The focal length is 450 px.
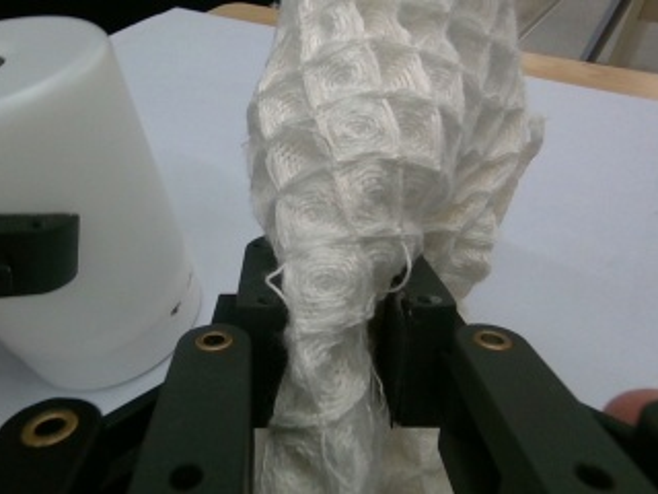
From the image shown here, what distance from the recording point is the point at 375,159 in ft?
0.243

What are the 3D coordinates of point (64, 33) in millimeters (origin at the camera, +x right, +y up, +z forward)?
(-86, 69, 137)

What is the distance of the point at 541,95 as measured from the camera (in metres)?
0.338

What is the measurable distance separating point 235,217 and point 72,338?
0.118m

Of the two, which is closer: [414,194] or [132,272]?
[414,194]

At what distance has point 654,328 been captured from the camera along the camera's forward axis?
0.640 feet

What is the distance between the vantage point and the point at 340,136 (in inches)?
2.94

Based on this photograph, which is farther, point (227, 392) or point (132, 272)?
point (132, 272)

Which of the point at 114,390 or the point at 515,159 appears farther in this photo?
the point at 114,390

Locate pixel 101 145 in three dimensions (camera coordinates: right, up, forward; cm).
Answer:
(-6.9, 3.1, 13.1)

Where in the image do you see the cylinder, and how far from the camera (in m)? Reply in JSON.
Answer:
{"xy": [29, 186], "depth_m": 0.118}

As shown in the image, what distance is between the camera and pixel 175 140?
0.318 metres

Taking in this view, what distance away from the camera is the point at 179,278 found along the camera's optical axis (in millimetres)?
186

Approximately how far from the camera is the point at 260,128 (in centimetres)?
8.0

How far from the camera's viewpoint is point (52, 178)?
0.121 meters

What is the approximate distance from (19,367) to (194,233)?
0.106 meters

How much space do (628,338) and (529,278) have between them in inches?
1.71

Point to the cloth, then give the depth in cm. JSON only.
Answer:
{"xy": [381, 155], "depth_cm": 7.4}
